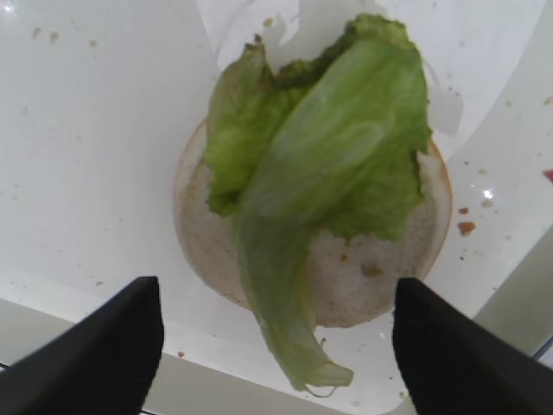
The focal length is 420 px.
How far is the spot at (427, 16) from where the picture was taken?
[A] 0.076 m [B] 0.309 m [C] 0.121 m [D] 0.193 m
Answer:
C
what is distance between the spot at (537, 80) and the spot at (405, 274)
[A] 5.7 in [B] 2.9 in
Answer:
B
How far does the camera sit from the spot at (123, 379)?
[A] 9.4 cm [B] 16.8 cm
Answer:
A
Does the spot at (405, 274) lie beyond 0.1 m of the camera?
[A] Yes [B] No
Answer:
A
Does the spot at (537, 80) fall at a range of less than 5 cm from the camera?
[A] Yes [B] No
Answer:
B
